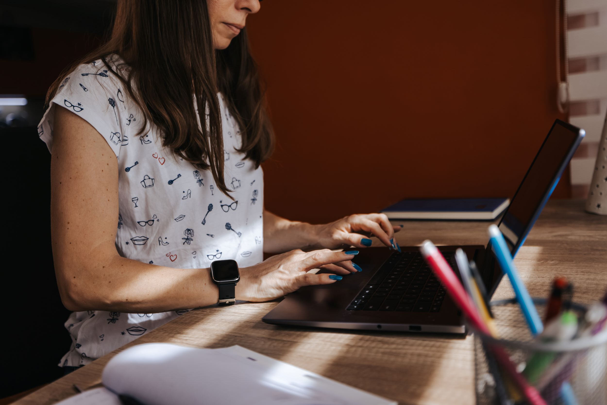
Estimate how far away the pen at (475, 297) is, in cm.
33.8
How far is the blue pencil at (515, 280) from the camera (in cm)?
36.8
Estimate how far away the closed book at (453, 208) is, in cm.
137.5
